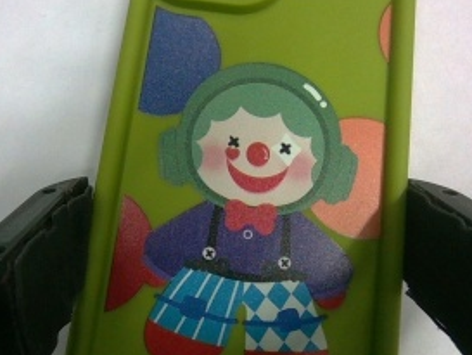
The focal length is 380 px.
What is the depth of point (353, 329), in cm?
7.9
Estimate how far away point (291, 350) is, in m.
0.078
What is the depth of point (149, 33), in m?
0.092
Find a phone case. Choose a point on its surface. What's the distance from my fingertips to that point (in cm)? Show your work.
Where the fingertips would meet: at (239, 212), depth: about 11.4 cm
Phone case: at (241, 295), depth: about 8.0 cm
Forward = object depth - fingertip depth = 8.0 - 11.4 = -3.4 cm
Right of the fingertips: about -0.2 cm
Down from the fingertips: about 1.5 cm
Total distance = sqrt(forward^2 + right^2 + down^2) = sqrt((-3.4)^2 + (-0.2)^2 + 1.5^2) = 3.7 cm
